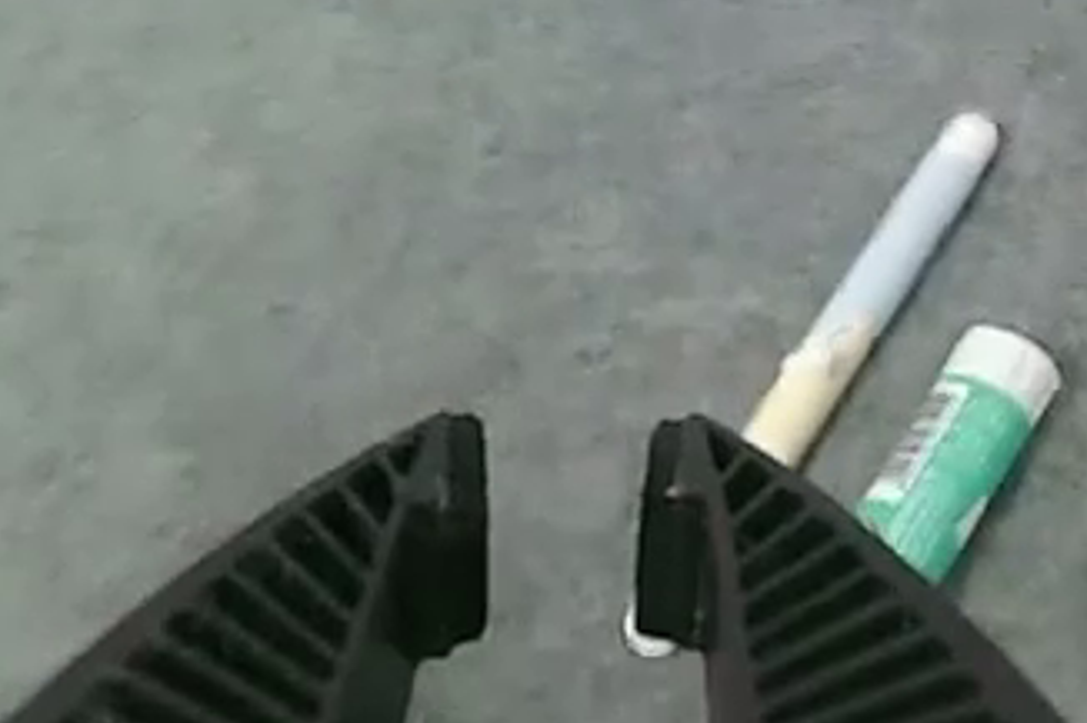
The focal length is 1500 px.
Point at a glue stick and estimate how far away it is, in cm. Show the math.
Location: (998, 378)
Edges: (914, 419), (1005, 475)
Apparent size = √((1005 − 914)² + (475 − 419)²) = 107 px
Actual size ≈ 1.9 cm
Depth = focal length × actual size / apparent size = 1500 × 1.9 / 107 = 26.6 cm
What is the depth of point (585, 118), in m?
0.400
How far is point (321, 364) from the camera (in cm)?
36.7
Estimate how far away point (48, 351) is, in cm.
39.9
